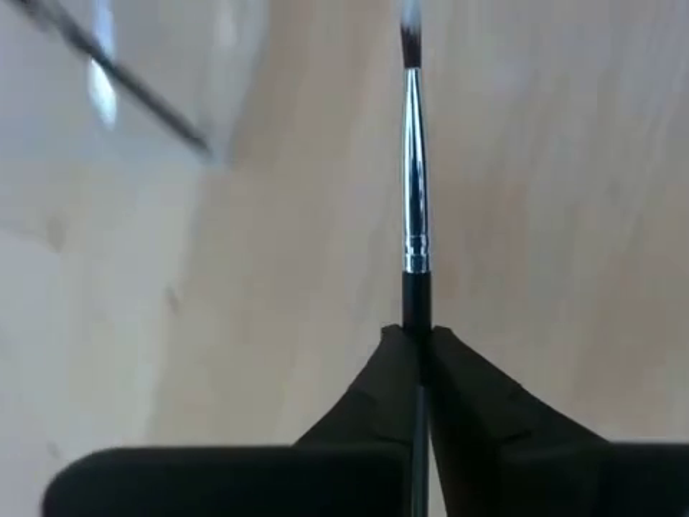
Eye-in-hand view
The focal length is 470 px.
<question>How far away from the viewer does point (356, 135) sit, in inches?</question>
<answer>Estimated at 5.8 in.</answer>
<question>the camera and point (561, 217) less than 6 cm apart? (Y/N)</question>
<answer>N.</answer>
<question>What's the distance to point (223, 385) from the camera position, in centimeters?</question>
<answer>Approximately 17.3 cm.</answer>
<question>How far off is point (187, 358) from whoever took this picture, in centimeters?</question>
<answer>Around 17.3 cm.</answer>
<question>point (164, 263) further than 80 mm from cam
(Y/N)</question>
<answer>Y.</answer>
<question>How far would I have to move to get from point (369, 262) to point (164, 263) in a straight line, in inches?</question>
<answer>They're about 2.9 in apart.</answer>
